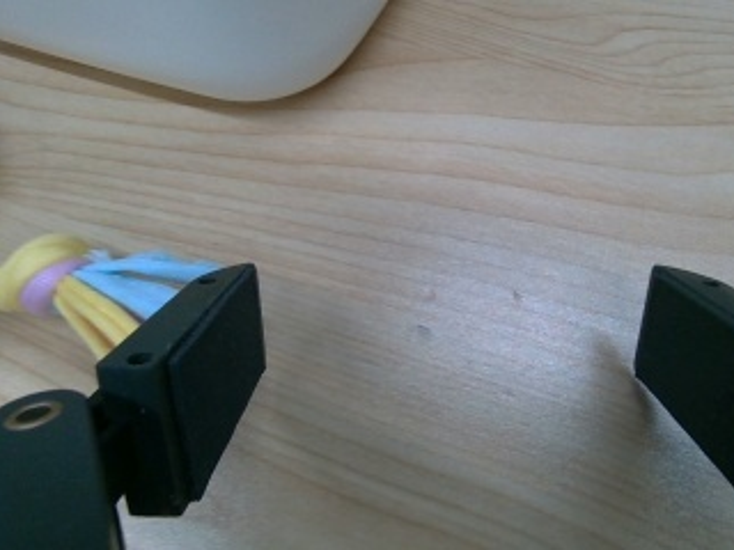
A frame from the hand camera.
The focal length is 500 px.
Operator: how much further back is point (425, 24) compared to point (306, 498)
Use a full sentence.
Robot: Point (425, 24) sits deeper in the scene than point (306, 498), by 5.6 cm.
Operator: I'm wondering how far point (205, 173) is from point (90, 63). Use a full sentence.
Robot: The distance of point (90, 63) from point (205, 173) is about 4.6 cm.
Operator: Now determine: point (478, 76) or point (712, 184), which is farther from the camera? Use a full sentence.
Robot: Of point (478, 76) and point (712, 184), the one with the larger depth is point (478, 76).
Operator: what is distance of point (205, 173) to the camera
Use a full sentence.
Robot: Point (205, 173) is at a depth of 13.6 cm.
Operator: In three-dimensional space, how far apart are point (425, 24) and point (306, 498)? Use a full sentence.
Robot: The vector from point (425, 24) to point (306, 498) has a length of 13.7 cm.
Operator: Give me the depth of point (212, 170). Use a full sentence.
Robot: From the lens, point (212, 170) is about 13.6 cm away.
